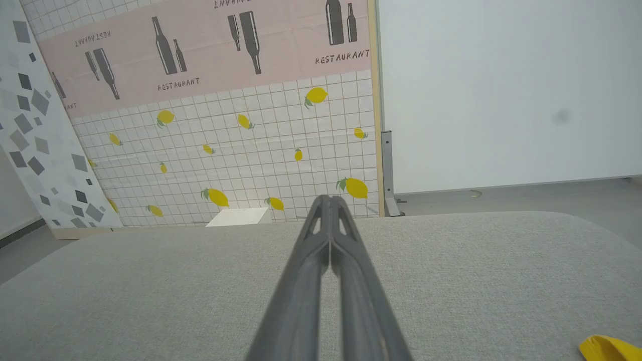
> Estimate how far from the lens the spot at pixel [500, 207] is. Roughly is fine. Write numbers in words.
One hundred three centimetres.
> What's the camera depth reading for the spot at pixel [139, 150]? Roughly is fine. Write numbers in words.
One hundred three centimetres.
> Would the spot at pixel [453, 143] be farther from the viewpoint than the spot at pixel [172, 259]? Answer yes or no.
Yes.
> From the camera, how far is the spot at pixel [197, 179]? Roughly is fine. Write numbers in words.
One hundred five centimetres.
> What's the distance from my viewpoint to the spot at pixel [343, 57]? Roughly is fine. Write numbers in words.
Eighty centimetres.
